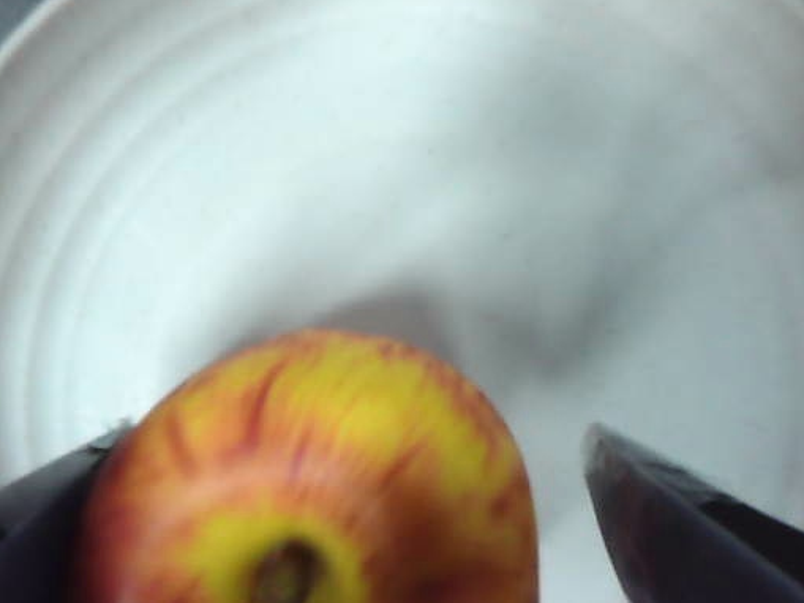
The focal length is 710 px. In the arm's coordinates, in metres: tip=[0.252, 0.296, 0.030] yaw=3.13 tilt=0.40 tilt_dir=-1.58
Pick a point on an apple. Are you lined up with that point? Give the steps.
Apple: pixel (326, 486)
Spot straight below the gripper: (364, 444)
Error right in the picture: about -0.005 m
Error up in the picture: about 0.002 m
Picture right, in the arm's axes = (cos(yaw), sin(yaw)) = (cos(3.13), sin(3.13)) = (-1.000, 0.012)
Picture up, in the arm's axes = (-sin(yaw), cos(yaw)) = (-0.012, -1.000)
Move = error right * picture right + error up * picture up = -0.005 * (-1.000, 0.012) + 0.002 * (-0.012, -1.000) = (0.005, -0.002) m
New position = tip + move = (0.252, 0.296) + (0.005, -0.002) = (0.257, 0.294) m
Length of the move = sqrt(0.005^2 + (-0.002)^2) = 0.005 m
Lined up (within 0.02 m)? 0.005 < 0.02, so yes
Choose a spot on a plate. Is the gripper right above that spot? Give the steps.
Plate: pixel (553, 158)
Spot straight below the gripper: (364, 444)
Error right in the picture: about 0.039 m
Error up in the picture: about 0.058 m
Picture right, in the arm's axes = (cos(yaw), sin(yaw)) = (cos(3.13), sin(3.13)) = (-1.000, 0.012)
Picture up, in the arm's axes = (-sin(yaw), cos(yaw)) = (-0.012, -1.000)
Move = error right * picture right + error up * picture up = 0.039 * (-1.000, 0.012) + 0.058 * (-0.012, -1.000) = (-0.040, -0.058) m
New position = tip + move = (0.252, 0.296) + (-0.040, -0.058) = (0.212, 0.238) m
Length of the move = sqrt((-0.040)^2 + (-0.058)^2) = 0.070 m
Lined up (within 0.02 m)? 0.070 >= 0.02, so no
